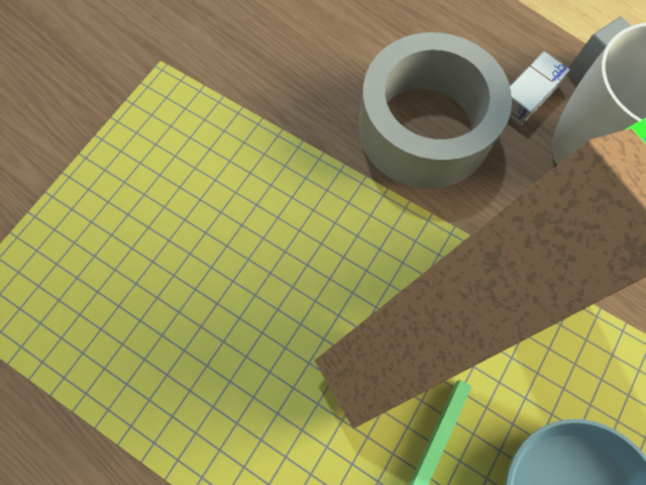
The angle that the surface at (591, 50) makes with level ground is 90°.
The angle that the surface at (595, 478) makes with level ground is 0°.
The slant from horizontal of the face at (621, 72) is 86°.
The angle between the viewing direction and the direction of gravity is 18°.
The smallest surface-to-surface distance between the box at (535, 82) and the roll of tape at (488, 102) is 0.009 m.
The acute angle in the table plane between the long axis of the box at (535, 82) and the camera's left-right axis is 47°.
